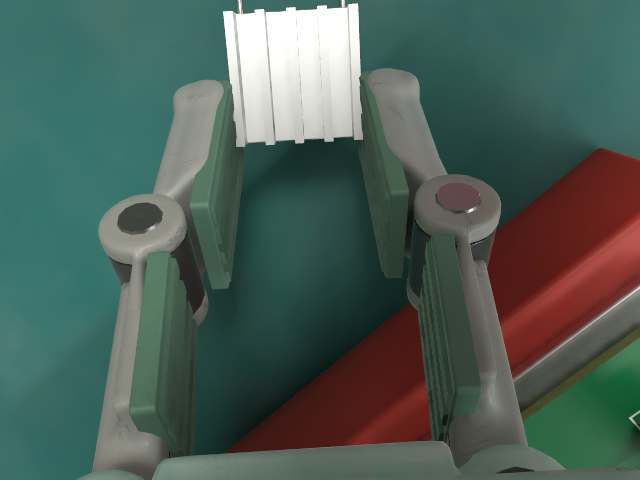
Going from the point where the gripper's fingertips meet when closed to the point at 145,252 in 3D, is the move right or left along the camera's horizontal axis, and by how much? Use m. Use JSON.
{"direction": "left", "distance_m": 0.025}

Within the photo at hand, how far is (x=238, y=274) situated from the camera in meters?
0.197

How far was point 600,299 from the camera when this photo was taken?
0.471ft

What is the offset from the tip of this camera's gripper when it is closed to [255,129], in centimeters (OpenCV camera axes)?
(-1.1, -0.8, 1.0)

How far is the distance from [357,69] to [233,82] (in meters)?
0.029

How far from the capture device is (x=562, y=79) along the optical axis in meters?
0.177

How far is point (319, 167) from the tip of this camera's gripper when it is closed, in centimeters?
5.2

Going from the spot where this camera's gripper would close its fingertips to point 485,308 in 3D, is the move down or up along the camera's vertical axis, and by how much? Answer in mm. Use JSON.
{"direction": "down", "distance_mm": 30}

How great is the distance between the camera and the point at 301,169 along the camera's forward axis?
0.187 metres

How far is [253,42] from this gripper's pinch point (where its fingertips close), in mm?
30

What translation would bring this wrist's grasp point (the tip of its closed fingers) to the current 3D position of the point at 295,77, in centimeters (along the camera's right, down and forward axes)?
(-0.1, -1.8, 0.1)

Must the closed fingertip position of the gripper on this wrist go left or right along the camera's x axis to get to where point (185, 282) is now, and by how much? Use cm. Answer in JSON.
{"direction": "left", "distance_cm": 2.0}

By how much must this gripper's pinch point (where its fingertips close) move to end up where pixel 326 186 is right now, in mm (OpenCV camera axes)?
(7, 2, 53)

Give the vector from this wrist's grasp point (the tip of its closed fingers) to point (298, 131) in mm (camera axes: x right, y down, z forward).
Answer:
(-1, -6, 4)

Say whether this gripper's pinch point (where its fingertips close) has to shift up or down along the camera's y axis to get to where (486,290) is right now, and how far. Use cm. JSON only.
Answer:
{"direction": "down", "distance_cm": 2.8}

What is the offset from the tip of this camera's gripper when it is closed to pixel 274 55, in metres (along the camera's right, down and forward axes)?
(-0.006, -0.024, 0.005)

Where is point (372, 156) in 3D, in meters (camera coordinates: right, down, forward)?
(0.011, -0.017, 0.122)

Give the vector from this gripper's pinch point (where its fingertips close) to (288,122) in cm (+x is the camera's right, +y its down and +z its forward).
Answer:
(-0.3, -0.9, 0.9)

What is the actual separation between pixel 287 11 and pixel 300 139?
2.8cm

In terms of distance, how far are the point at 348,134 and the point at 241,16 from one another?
0.037 meters
